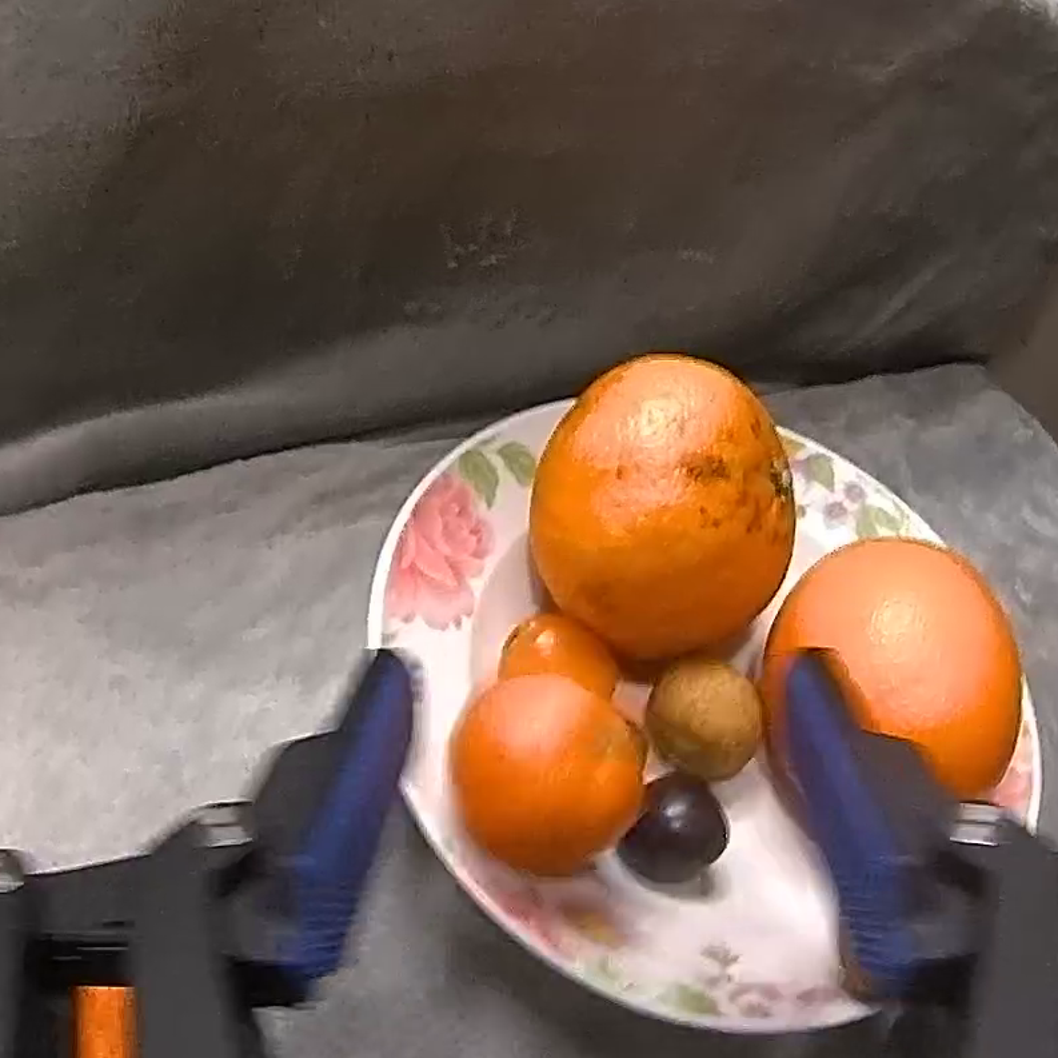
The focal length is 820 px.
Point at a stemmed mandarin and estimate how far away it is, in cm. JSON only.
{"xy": [542, 769], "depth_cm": 12.9}
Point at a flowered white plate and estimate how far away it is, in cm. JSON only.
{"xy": [402, 555], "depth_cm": 18.0}
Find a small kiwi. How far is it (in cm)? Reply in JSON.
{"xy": [705, 718], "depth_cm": 17.9}
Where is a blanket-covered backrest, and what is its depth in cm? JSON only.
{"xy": [214, 100], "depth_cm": 14.7}
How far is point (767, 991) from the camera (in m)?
0.134
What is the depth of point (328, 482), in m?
0.225
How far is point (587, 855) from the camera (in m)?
0.133
